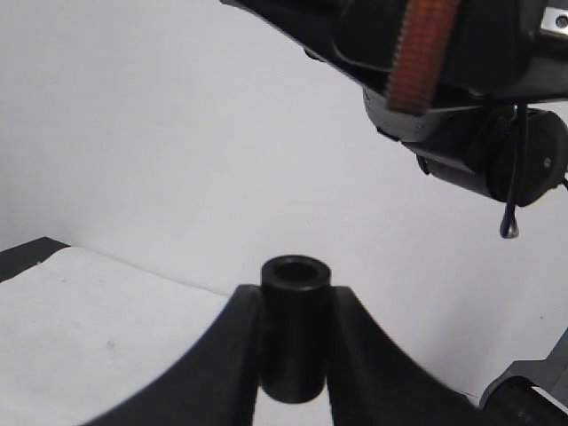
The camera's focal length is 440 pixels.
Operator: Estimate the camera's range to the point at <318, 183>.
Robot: 26.6 in
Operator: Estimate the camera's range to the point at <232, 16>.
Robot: 24.6 in
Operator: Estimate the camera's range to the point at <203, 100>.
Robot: 26.1 in
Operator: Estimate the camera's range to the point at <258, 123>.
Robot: 26.0 in
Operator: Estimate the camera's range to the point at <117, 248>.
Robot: 29.9 in
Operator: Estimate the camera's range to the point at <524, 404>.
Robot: 17.0 in
